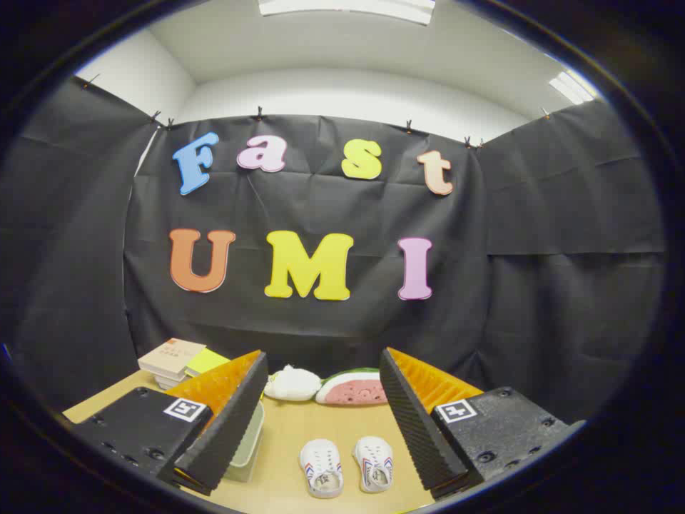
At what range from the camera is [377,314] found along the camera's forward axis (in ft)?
2.66

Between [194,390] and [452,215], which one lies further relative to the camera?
[452,215]

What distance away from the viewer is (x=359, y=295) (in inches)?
31.71

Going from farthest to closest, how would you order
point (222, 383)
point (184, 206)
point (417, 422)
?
point (184, 206)
point (222, 383)
point (417, 422)

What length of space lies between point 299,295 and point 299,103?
931 millimetres

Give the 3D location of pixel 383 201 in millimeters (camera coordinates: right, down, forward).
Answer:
(152, -232, 812)

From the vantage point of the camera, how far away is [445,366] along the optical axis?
0.83 meters

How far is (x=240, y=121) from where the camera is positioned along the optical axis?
2.471 feet

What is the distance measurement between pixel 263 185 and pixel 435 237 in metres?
0.68

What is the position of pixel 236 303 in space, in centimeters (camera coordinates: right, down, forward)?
(-38.5, 19.2, 76.0)

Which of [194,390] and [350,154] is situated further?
[350,154]

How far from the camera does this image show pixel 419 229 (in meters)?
0.83

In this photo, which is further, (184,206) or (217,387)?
(184,206)

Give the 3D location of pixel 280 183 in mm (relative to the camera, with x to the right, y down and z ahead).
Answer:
(-220, -305, 773)

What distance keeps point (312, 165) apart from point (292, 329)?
692 mm

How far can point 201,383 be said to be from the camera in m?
0.08

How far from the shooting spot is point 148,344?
0.70 metres

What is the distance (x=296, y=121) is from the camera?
767mm

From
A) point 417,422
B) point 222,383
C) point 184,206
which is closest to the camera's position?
point 417,422

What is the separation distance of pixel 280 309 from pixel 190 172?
74.9cm

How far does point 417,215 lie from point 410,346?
592mm

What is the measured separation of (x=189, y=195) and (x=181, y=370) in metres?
0.75

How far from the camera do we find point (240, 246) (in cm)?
76.7
